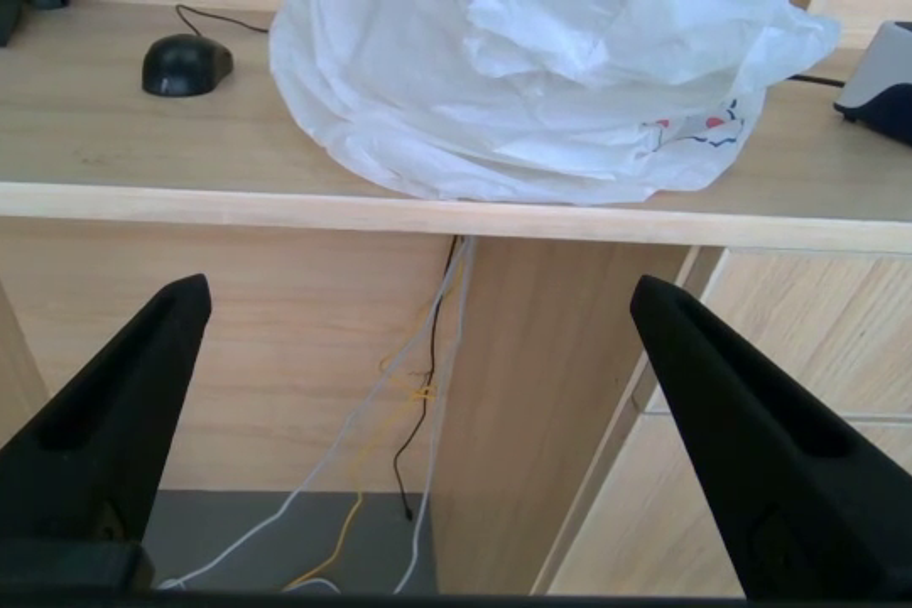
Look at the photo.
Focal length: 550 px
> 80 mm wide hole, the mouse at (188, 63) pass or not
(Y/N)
Y.
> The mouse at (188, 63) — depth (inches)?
14.9 in.
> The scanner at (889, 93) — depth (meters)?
0.347 m.
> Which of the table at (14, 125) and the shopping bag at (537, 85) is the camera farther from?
The table.
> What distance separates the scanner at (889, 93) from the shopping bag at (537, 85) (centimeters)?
30.3 cm.
